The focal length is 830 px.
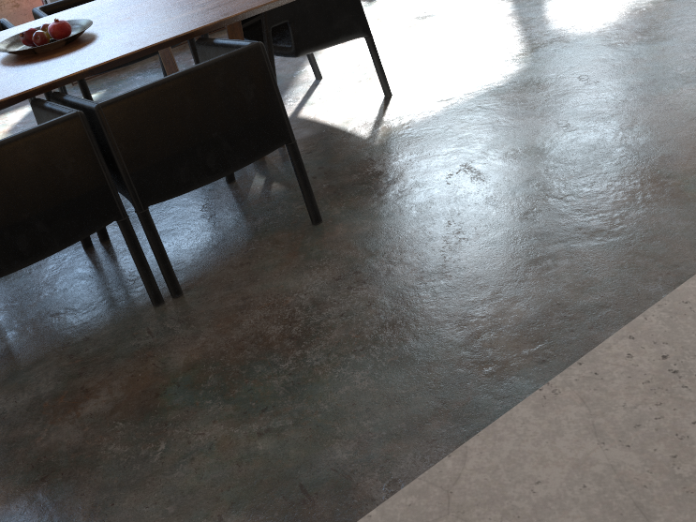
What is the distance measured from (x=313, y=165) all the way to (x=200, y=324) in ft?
4.16

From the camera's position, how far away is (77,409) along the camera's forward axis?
2.60 m

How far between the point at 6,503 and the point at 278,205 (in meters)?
1.73

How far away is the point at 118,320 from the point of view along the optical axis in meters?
3.03

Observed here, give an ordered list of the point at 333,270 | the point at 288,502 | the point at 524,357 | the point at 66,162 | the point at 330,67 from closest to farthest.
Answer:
the point at 288,502 < the point at 524,357 < the point at 66,162 < the point at 333,270 < the point at 330,67

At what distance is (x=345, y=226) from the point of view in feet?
10.9

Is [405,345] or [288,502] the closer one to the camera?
[288,502]

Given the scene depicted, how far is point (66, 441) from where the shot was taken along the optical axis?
97.3 inches

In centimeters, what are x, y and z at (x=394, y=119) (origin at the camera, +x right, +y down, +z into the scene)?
(24, -71, 421)

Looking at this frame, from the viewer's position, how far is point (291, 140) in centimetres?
326

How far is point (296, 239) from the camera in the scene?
331 centimetres

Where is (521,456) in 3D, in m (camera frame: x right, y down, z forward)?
(0.17, 0.19, 0.79)

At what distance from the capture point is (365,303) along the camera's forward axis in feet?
9.24

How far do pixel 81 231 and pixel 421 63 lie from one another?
2.67 m

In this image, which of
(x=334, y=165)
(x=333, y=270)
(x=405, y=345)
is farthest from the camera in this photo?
(x=334, y=165)

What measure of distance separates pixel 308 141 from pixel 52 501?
7.80ft

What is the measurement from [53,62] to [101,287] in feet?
3.10

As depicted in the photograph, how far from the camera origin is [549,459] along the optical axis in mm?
783

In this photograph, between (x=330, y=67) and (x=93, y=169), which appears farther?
(x=330, y=67)

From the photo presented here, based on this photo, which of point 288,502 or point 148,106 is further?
point 148,106

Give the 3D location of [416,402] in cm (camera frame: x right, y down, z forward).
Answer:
(19, 40, 233)

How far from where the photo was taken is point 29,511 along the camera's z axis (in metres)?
2.24

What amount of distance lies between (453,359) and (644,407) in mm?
1657
